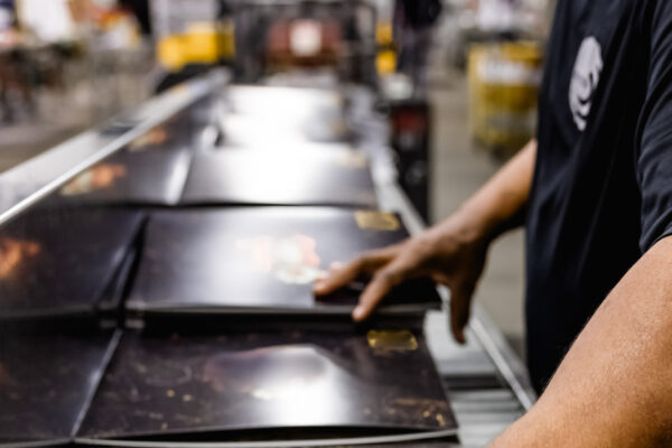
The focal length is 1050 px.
Okay, and how long is the stack of black panels at column 267, row 388? [meters]
0.42
